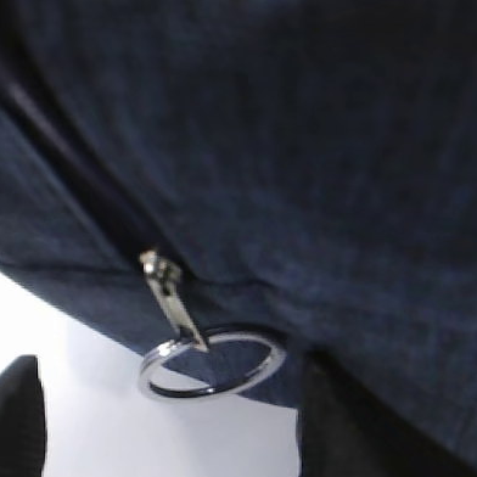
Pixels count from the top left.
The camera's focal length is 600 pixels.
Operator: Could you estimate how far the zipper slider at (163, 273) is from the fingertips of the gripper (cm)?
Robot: approx 3.4 centimeters
